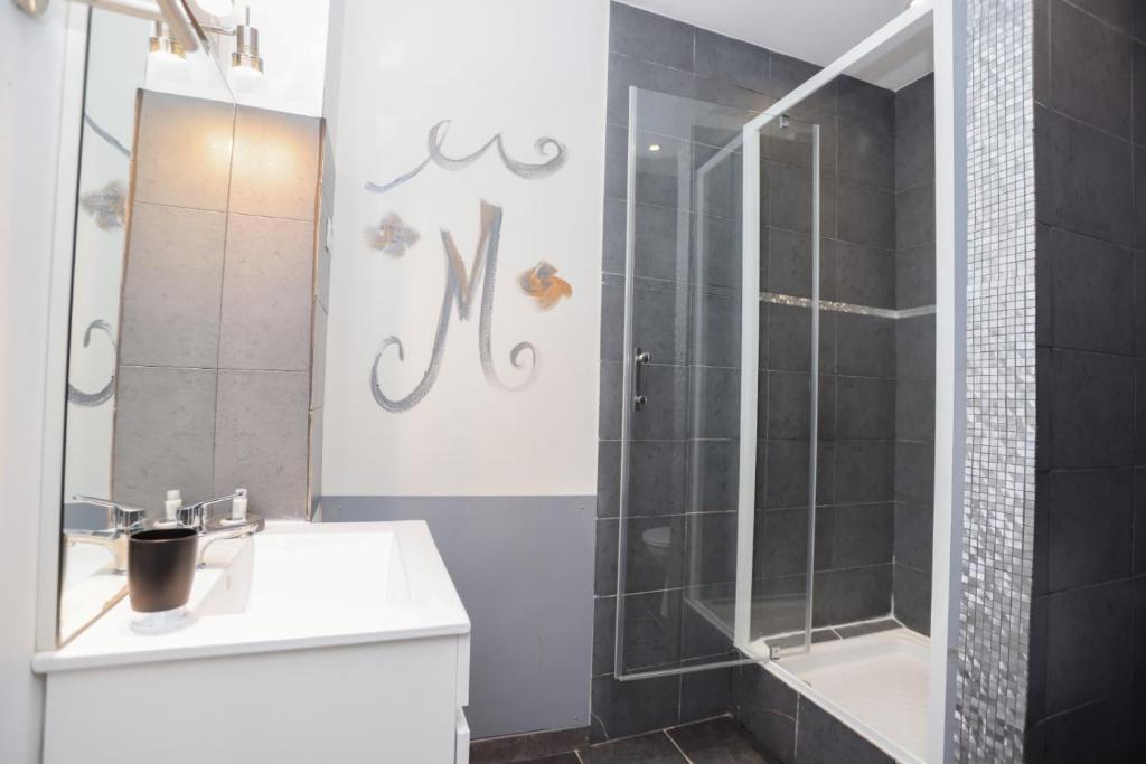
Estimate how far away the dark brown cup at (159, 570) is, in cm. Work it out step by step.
Endpoints: (163, 527), (163, 612)
Physical size ≈ 11.8 cm
Size in pixels = 612 - 527 = 85 px
Focal length ≈ 560 px
Depth = focal length * physical size / size in pixels = 560 * 11.8 / 85 = 77.7 cm
